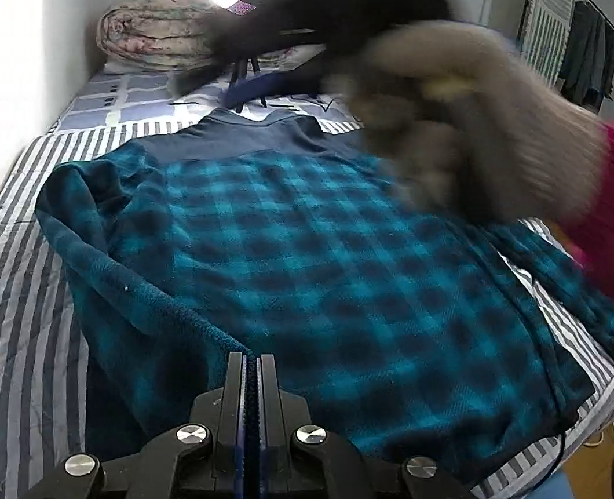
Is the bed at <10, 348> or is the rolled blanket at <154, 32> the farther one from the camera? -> The rolled blanket, it's more distant.
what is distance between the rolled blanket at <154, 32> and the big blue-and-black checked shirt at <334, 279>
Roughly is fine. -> 116 centimeters
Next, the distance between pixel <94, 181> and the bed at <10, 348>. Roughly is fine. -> It comes to 23 centimeters.
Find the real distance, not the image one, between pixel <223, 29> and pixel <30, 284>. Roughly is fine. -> roughly 31 centimeters
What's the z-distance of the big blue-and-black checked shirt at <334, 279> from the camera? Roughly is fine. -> Roughly 38 centimeters from the viewpoint.
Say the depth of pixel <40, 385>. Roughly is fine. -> I'd estimate 21 centimeters.
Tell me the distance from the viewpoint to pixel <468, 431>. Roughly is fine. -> It's 25 centimeters away.
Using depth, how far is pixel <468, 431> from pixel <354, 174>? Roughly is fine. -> Looks like 45 centimeters.
